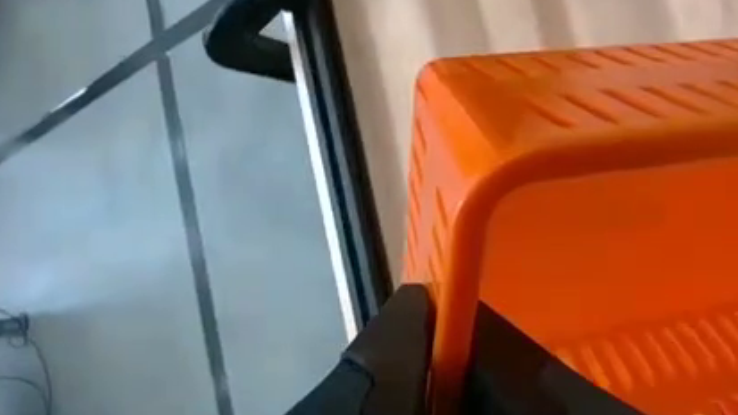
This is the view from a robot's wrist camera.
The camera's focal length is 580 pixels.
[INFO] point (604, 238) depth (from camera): 16.0 centimeters.
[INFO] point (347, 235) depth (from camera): 35.0 centimeters.
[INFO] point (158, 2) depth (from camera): 189.1 centimeters.
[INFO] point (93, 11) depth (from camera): 214.3 centimeters.
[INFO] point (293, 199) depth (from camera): 155.2 centimeters.
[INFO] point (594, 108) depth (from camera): 8.1 centimeters.
